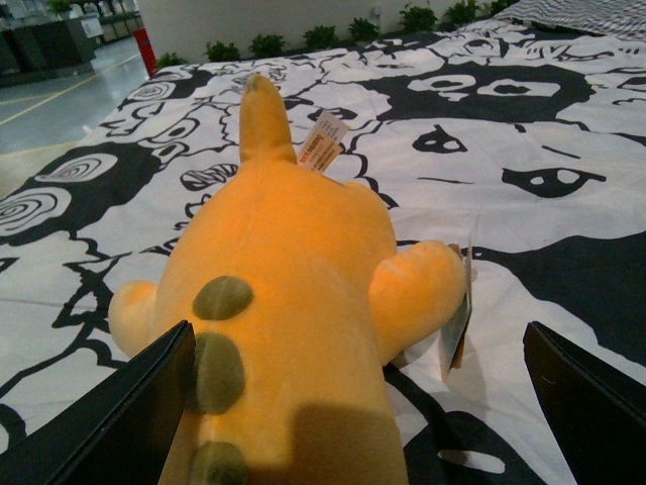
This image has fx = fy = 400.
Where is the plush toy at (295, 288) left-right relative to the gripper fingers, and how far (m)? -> Probably 0.018 metres to the left.
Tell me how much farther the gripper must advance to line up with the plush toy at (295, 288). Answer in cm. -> Close to 4.2 centimetres.
